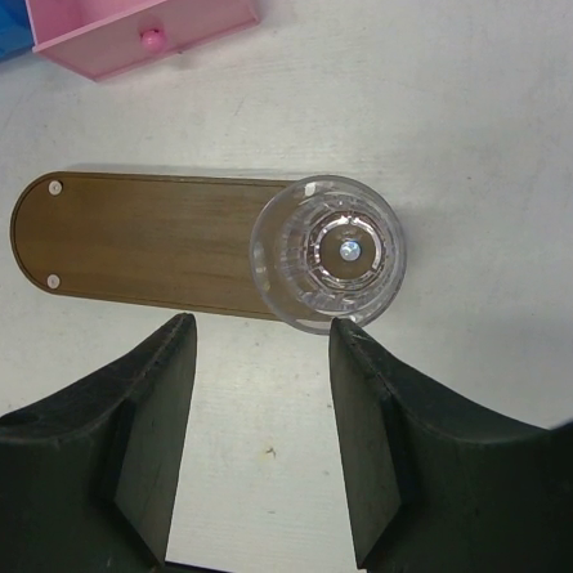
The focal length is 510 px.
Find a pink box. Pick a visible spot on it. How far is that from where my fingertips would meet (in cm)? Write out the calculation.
Where the fingertips would meet: at (260, 326), depth ≈ 14.9 cm
Pink box: at (94, 37), depth ≈ 35.3 cm
Ahead = object depth - fingertip depth = 35.3 - 14.9 = 20.4 cm
Right of the fingertips ≈ -12.0 cm
Down from the fingertips ≈ -17.6 cm
Distance = √(ahead² + right² + down²) = √(20.4² + (-12.0)² + (-17.6)²) = 29.5 cm
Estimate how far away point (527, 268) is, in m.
0.345
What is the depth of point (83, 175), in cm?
40.0
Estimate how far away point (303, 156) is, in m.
0.382
